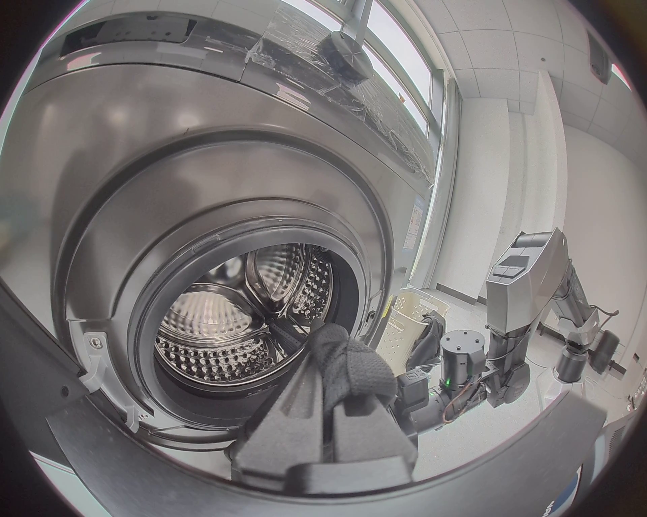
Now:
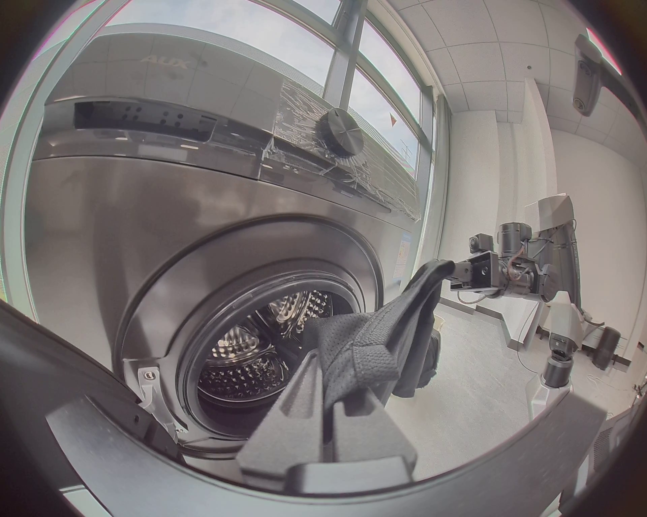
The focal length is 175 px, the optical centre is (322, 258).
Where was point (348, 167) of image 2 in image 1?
[356, 94]
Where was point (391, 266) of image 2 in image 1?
[402, 234]
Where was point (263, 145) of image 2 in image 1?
[249, 46]
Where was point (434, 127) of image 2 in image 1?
[444, 112]
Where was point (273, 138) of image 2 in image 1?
[262, 40]
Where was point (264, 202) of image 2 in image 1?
[244, 110]
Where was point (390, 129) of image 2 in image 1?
hidden
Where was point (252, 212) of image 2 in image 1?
[227, 120]
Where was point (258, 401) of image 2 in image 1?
[245, 385]
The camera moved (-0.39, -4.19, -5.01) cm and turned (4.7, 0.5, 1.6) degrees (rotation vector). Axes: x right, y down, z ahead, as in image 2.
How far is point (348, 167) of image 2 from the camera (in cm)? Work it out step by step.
Same point in image 1: (356, 94)
Lens distortion: too large to triangulate
Estimated depth ≈ 19.4 cm
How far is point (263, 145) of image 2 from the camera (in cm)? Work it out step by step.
Same point in image 1: (249, 46)
Lens distortion: too large to triangulate
Estimated depth ≈ 12.7 cm
